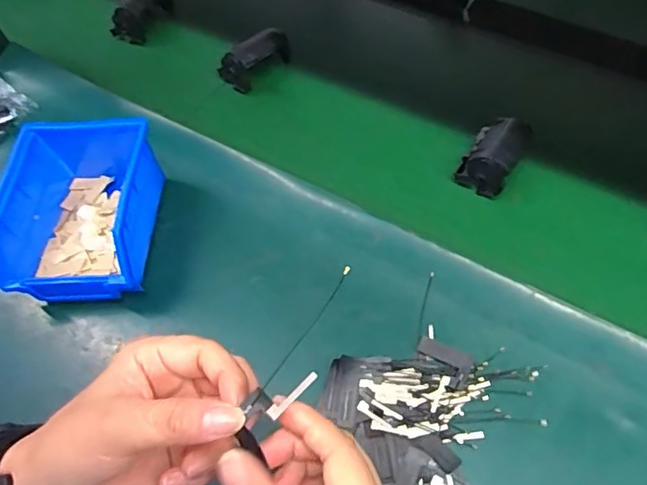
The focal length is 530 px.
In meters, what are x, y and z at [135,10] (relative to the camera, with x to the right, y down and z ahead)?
(-0.217, -0.268, 0.636)

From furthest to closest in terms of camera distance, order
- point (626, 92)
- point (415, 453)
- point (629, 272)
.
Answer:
point (626, 92) > point (629, 272) > point (415, 453)

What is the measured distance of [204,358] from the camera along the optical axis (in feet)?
0.858

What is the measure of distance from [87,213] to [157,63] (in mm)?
231

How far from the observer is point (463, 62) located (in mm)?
610

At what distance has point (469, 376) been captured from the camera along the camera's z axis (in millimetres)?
385

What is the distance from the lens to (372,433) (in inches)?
14.75

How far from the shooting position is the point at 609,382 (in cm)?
37.3

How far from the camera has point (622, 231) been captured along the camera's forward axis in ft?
1.455

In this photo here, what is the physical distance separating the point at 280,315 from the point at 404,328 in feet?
0.341

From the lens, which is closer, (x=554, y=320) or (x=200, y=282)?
(x=554, y=320)

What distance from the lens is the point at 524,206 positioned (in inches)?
18.65

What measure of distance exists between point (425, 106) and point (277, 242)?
0.274 m

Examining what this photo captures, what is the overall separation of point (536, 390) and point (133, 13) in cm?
58.6

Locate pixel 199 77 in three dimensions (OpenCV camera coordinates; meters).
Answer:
(-0.139, -0.187, 0.615)

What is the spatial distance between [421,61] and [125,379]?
0.504 meters

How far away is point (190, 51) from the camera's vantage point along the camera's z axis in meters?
0.625

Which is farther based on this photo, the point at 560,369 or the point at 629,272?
the point at 629,272

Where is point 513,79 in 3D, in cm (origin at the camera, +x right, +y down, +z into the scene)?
(21.5, -18.5, 59.0)

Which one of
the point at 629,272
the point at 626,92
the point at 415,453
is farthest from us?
the point at 626,92

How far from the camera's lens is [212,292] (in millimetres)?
461

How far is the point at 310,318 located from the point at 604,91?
0.405 metres

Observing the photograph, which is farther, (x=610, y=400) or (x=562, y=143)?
(x=562, y=143)
